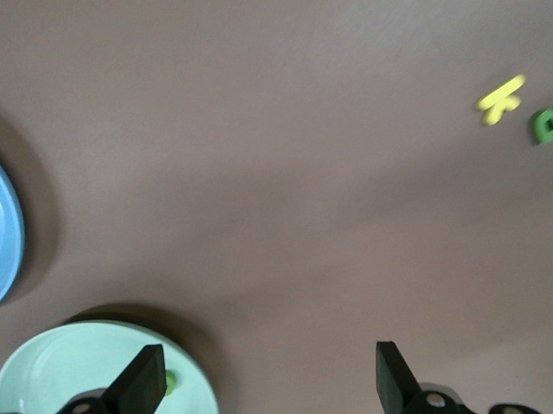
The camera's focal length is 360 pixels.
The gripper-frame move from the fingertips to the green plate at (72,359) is 0.194 m to the left, 0.091 m down and 0.157 m forward.
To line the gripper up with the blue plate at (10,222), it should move 0.218 m to the left and 0.041 m up.
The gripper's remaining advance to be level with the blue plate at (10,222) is 0.130 m.
